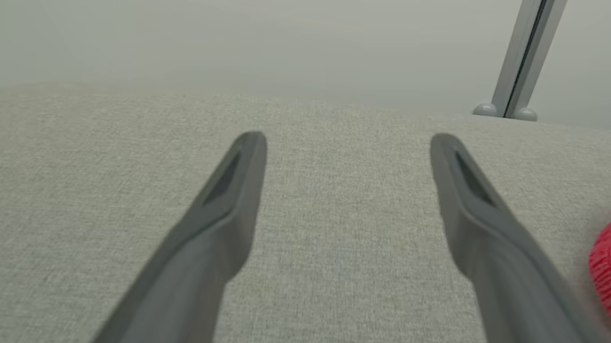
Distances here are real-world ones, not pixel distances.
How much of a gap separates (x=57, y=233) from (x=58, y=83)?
0.820ft

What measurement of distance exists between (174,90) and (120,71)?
397 millimetres

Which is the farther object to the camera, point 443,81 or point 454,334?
point 443,81

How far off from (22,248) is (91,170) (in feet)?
0.24

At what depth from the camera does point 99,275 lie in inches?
9.61

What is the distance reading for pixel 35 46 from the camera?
0.77 m

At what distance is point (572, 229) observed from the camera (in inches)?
10.71

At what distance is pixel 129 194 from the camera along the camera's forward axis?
0.30 m

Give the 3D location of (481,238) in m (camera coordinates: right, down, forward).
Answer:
(0.031, 0.012, 0.075)

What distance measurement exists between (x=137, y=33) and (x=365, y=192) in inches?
22.92

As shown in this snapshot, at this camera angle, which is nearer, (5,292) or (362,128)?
(5,292)

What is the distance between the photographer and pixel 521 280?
0.07 m

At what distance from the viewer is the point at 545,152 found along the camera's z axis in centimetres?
35.5

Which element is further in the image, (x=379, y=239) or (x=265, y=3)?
(x=265, y=3)

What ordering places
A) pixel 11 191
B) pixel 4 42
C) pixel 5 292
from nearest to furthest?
pixel 5 292
pixel 11 191
pixel 4 42

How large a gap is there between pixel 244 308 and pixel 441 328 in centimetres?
9.7

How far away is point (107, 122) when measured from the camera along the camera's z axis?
14.85 inches

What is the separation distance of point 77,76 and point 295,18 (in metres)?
0.41

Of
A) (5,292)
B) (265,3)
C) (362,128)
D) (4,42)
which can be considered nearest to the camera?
(5,292)

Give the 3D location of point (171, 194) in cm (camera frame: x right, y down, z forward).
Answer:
(-8.5, 1.4, 29.6)

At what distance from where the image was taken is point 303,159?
0.33 metres

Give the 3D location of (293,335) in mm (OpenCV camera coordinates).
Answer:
(-5, 76, 216)

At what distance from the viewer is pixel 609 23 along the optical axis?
596 mm
